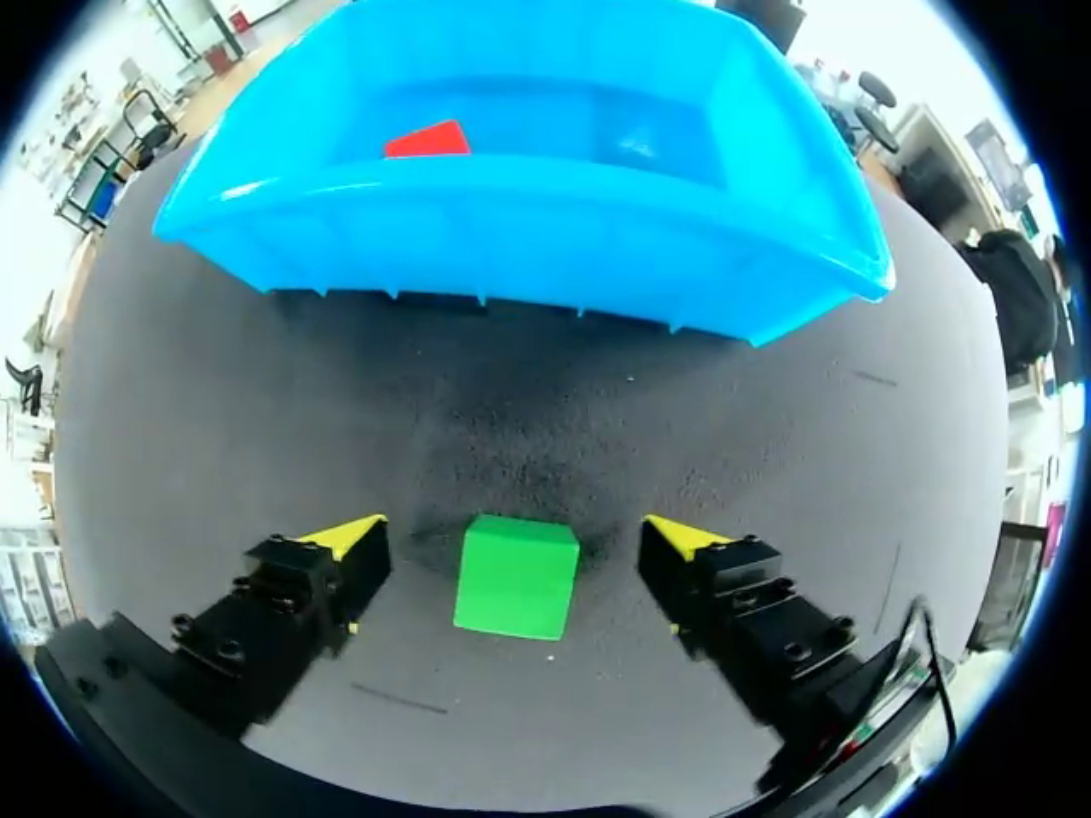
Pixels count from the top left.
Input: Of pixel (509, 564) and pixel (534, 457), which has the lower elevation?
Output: Pixel (534, 457)
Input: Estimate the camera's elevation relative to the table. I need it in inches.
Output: 4.7 inches
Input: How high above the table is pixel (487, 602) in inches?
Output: 1.2 inches
